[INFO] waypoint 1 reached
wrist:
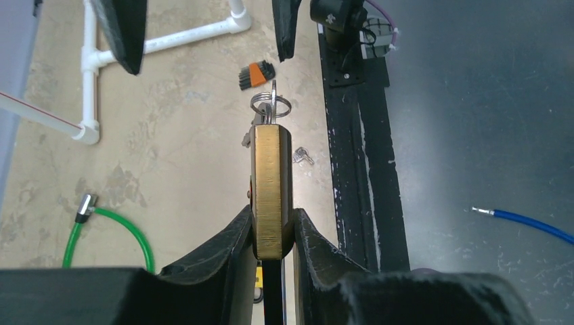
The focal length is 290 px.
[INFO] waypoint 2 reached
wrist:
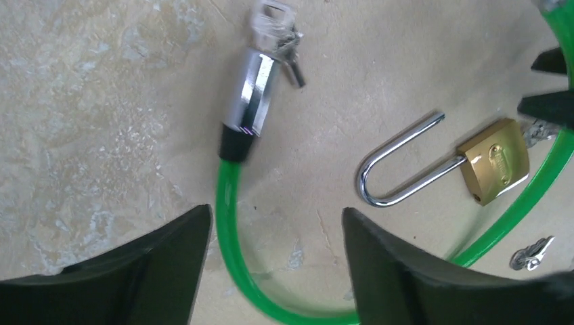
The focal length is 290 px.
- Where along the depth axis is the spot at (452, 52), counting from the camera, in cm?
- ~19.4cm
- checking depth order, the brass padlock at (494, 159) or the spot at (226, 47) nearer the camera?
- the spot at (226, 47)
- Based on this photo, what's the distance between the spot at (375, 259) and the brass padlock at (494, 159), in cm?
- ~17.7cm
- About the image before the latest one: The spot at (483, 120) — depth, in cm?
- ~50.5cm
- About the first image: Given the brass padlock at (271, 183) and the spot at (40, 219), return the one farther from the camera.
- the spot at (40, 219)
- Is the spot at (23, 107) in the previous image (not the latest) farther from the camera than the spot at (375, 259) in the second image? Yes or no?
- yes
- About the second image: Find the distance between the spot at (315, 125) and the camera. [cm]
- ~19.2cm
